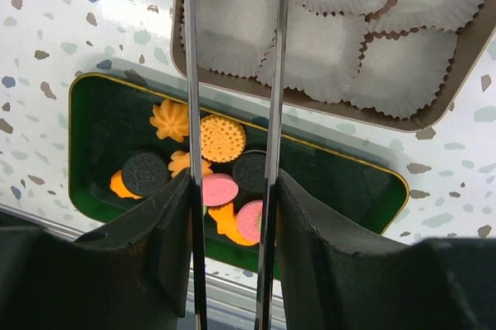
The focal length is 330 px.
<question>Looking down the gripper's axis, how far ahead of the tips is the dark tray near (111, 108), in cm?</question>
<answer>Something like 13.7 cm.</answer>
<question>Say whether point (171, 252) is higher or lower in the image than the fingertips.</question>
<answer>In the image, point (171, 252) appears lower than the fingertips.</answer>
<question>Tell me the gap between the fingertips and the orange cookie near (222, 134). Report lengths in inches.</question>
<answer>The gap is 5.6 in.</answer>
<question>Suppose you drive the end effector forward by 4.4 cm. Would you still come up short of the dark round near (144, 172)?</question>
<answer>yes</answer>
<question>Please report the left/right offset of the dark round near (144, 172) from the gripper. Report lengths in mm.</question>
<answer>It's 88 mm left.</answer>
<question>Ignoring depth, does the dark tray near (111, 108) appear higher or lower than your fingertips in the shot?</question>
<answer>In the shot, the dark tray near (111, 108) appears higher than the fingertips.</answer>
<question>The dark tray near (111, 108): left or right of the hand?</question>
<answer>Left.</answer>
